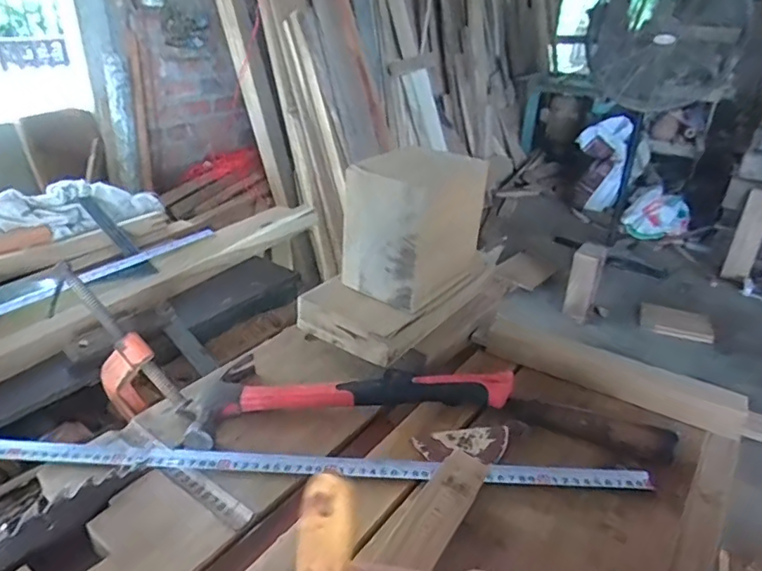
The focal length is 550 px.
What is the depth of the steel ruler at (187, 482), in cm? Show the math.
Opposite edges: (123, 429), (247, 525)
Real size across the line of sight ~ 14.6 cm
Size in the image = sqrt((247 - 123)**2 + (525 - 429)**2) = 157 px
Depth = focal length * real size / size in the image = 550 * 14.6 / 157 = 51.1 cm
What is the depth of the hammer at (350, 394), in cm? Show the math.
Opposite edges: (189, 425), (514, 379)
Real size across the line of sight ~ 34.9 cm
Size in the image = sqrt((514 - 189)**2 + (425 - 379)**2) = 328 px
Depth = focal length * real size / size in the image = 550 * 34.9 / 328 = 58.5 cm
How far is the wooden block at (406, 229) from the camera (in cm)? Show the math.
Opposite edges: (412, 146), (412, 313)
Real size across the line of sight ~ 19.3 cm
Size in the image = 313 - 146 = 167 px
Depth = focal length * real size / size in the image = 550 * 19.3 / 167 = 63.6 cm
